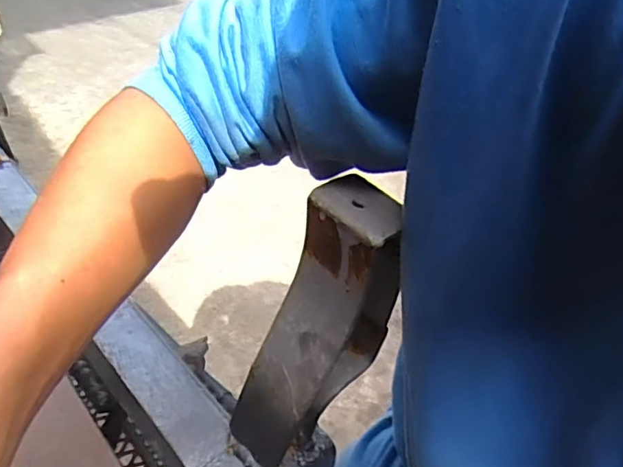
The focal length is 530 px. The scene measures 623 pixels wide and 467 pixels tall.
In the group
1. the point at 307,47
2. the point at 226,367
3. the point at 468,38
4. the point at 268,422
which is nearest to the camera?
the point at 468,38

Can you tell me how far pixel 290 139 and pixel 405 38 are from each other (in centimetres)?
7.7

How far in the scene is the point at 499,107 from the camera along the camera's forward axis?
0.20m

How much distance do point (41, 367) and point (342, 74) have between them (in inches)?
6.80

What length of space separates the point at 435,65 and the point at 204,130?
11.8cm

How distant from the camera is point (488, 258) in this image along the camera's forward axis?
22.6 cm

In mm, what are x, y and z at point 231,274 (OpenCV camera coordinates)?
(-273, 139, 1788)

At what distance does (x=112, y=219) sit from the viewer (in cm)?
23.4

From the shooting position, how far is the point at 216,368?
5.225 ft

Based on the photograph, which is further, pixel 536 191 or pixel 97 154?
pixel 97 154

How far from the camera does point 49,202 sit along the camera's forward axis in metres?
0.23

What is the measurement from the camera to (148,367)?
1.342 feet

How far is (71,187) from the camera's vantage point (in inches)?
9.22

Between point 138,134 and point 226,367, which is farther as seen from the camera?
point 226,367

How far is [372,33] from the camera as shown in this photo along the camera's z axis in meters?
0.23

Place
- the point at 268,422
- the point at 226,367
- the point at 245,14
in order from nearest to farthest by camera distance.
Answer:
the point at 245,14 → the point at 268,422 → the point at 226,367

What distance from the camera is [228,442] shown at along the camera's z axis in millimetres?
372

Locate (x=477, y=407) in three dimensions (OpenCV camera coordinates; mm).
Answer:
(86, 90, 277)

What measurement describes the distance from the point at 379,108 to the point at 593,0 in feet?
0.29

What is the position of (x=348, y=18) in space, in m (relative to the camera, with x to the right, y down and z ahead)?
(0.016, -0.093, 0.232)

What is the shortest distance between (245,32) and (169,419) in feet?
0.91

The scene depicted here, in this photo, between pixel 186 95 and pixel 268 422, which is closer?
pixel 186 95

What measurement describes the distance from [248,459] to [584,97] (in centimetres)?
29.6
